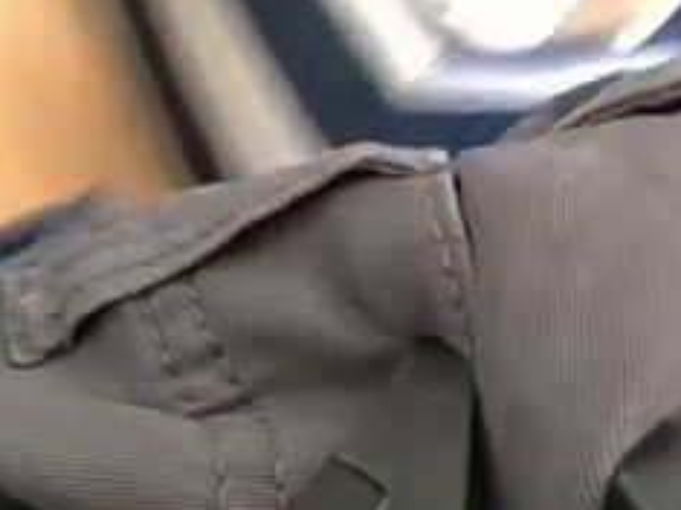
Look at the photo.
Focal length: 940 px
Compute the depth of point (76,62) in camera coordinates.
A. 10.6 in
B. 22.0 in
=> B
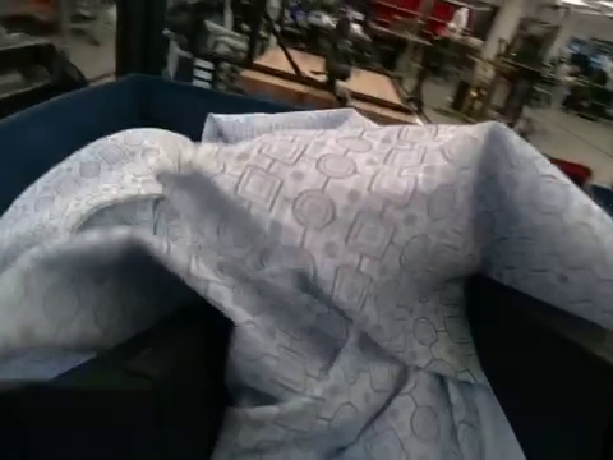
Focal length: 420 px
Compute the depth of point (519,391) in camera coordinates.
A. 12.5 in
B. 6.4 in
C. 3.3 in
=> C
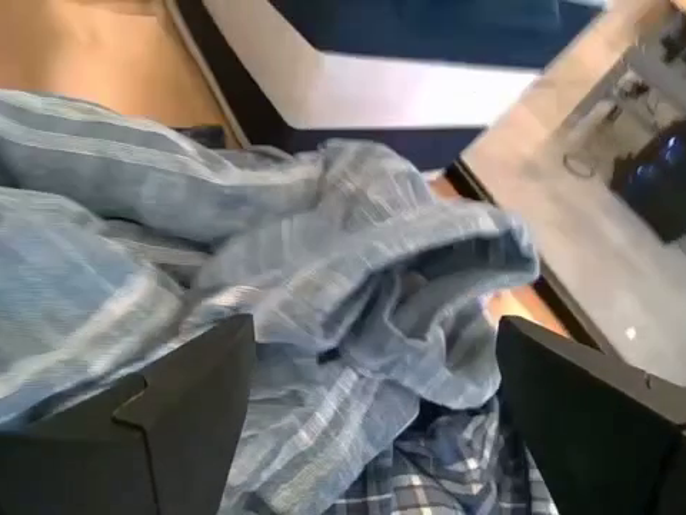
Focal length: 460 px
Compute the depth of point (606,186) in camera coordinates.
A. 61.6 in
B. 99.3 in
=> B
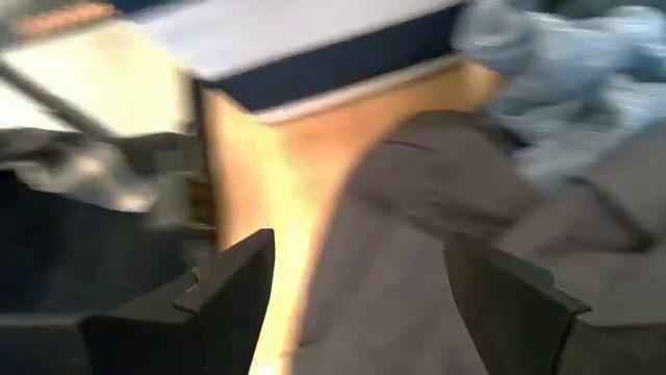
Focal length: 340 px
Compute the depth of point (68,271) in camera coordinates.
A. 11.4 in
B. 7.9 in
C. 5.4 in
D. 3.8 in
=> A
